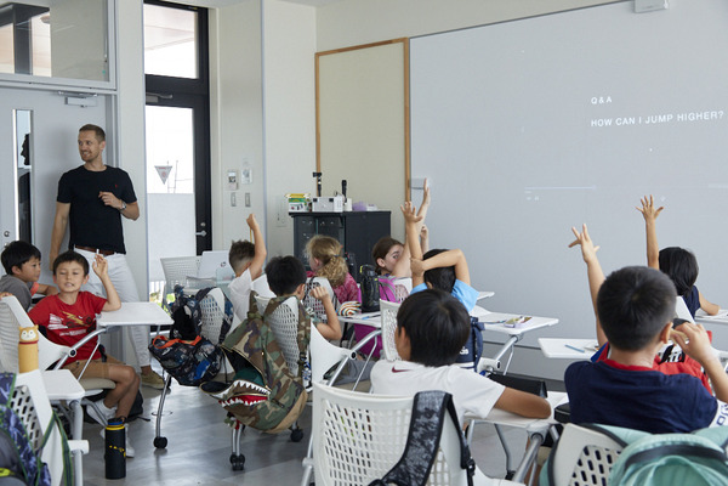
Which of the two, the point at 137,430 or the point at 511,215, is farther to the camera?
the point at 511,215

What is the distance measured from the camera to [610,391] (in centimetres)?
200

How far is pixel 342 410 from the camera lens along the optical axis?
7.04 ft

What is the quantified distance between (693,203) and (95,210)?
436cm

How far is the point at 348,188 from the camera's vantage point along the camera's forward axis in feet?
26.2

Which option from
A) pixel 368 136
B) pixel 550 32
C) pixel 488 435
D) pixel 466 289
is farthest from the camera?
pixel 368 136

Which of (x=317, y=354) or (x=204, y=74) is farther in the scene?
(x=204, y=74)

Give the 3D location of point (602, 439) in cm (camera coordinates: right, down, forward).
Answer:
(53, 43, 177)

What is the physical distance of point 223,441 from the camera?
471 cm

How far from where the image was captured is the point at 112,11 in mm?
6562

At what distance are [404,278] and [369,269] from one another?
301 mm

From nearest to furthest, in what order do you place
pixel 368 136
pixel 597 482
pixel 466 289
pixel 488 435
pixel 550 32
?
pixel 597 482 → pixel 466 289 → pixel 488 435 → pixel 550 32 → pixel 368 136

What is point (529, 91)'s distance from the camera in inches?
253

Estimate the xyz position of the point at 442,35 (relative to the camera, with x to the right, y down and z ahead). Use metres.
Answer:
(0.68, -1.81, 7.04)

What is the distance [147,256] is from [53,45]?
1.83 meters

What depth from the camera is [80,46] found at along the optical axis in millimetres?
6496

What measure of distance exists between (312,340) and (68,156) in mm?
3496

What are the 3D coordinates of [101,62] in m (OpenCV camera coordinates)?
(-2.15, -1.47, 6.59)

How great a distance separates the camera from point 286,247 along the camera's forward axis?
8.12 m

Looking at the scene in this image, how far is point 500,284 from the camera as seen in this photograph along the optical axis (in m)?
6.70

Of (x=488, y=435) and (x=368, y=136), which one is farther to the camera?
(x=368, y=136)

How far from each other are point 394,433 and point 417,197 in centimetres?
532

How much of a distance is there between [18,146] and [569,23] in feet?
14.3
